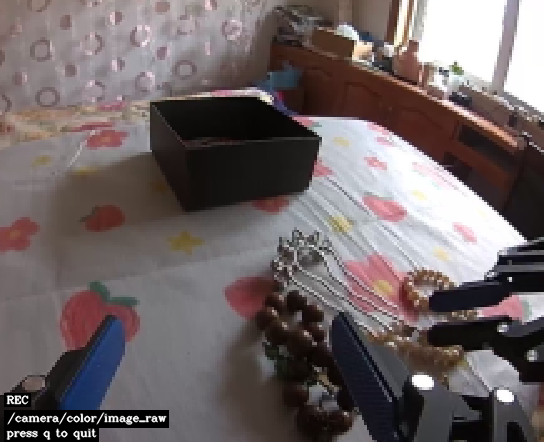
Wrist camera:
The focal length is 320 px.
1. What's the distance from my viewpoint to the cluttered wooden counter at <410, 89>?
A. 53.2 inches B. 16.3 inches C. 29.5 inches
A
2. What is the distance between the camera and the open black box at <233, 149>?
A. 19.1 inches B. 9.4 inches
B
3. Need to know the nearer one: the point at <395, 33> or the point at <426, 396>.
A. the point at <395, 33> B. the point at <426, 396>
B
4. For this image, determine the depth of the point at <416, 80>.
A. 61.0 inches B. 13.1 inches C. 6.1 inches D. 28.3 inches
A
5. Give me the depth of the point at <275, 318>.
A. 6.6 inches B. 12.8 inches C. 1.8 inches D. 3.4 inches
A
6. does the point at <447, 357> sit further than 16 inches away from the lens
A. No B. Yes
A
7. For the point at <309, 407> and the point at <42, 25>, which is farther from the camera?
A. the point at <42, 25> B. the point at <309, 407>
A
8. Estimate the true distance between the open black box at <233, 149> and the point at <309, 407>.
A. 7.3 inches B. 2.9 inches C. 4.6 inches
A
